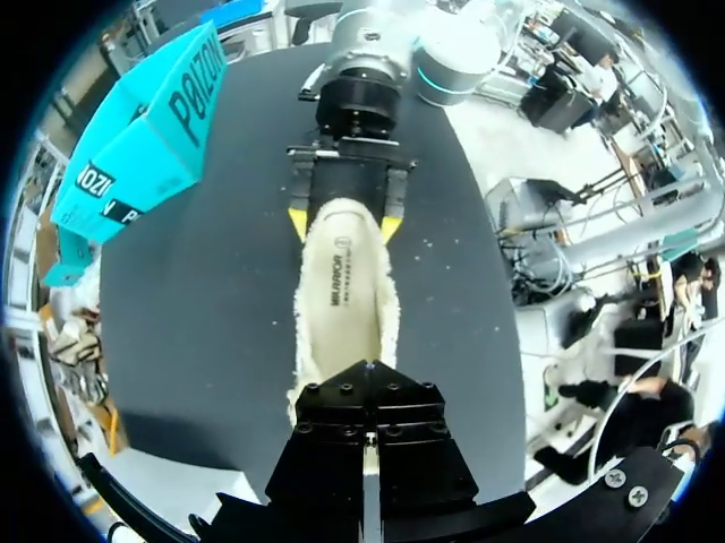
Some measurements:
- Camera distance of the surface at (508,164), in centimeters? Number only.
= 126.2
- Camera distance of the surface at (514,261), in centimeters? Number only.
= 94.4
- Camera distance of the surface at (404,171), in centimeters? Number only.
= 22.9
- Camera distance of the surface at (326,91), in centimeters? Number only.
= 15.5
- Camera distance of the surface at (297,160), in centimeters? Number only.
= 21.9
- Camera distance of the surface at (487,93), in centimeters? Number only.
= 123.8
